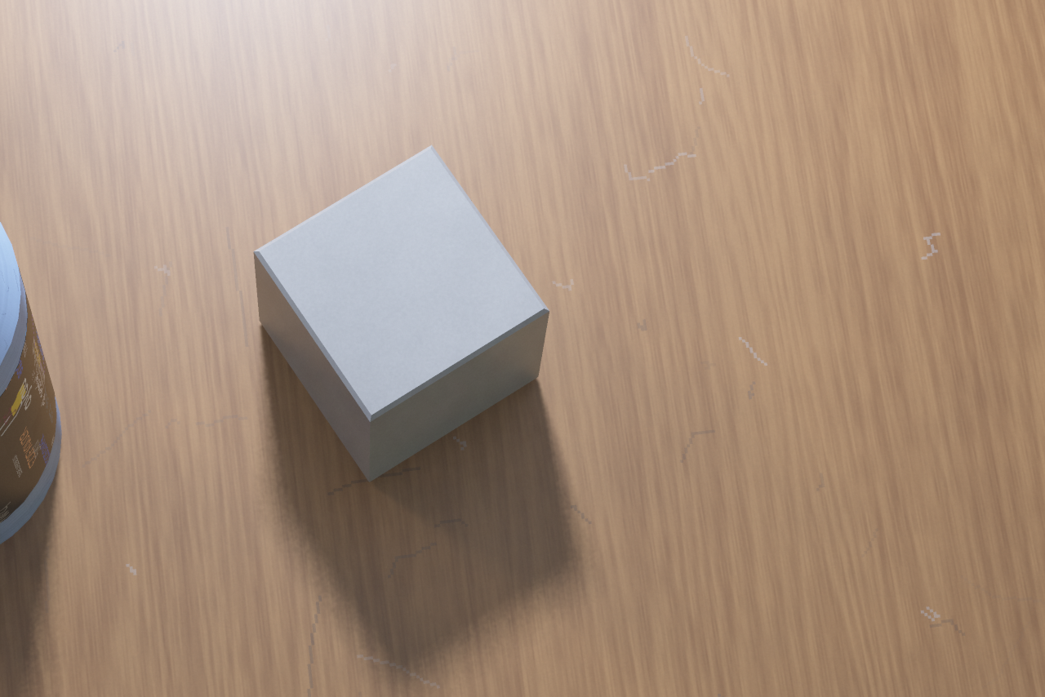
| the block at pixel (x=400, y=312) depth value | 29.0 inches |
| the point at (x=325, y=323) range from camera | 28.9 inches |
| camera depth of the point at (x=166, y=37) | 32.0 inches |
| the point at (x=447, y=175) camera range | 29.5 inches |
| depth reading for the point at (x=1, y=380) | 26.8 inches |
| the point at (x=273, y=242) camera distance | 29.2 inches |
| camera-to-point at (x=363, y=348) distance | 28.9 inches |
